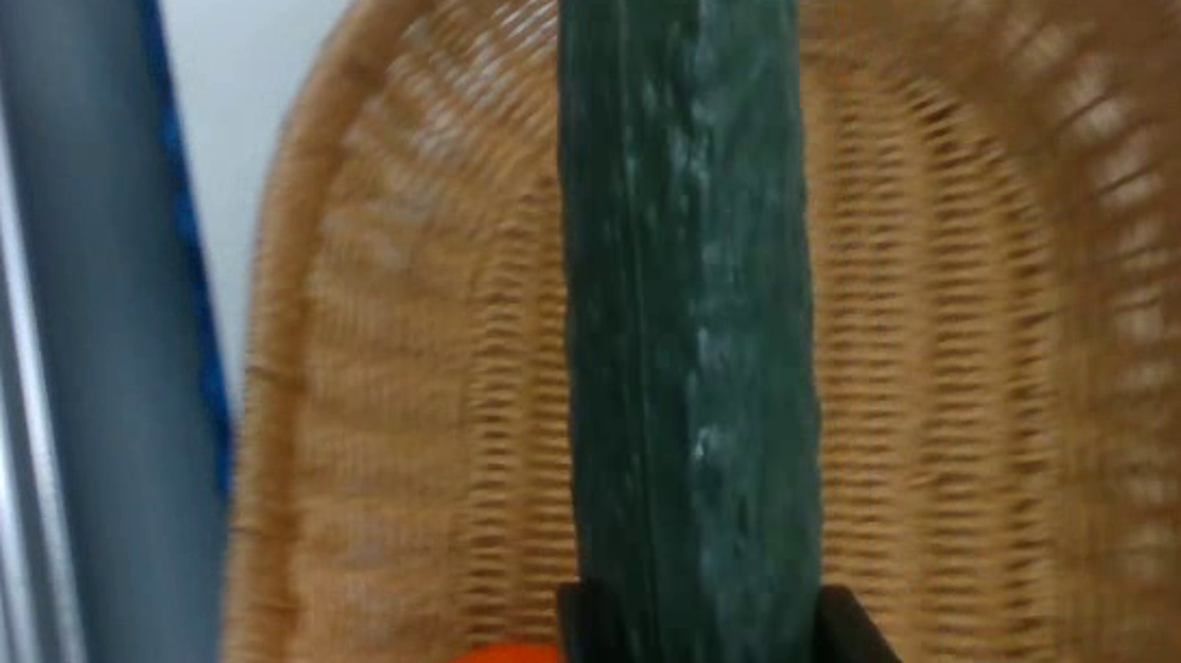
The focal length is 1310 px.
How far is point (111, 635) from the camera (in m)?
0.653
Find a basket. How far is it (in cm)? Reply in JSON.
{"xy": [382, 445], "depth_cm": 41.5}
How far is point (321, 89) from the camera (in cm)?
38.7
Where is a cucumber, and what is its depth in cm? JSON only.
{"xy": [694, 380], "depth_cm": 15.4}
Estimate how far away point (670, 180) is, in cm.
15.5
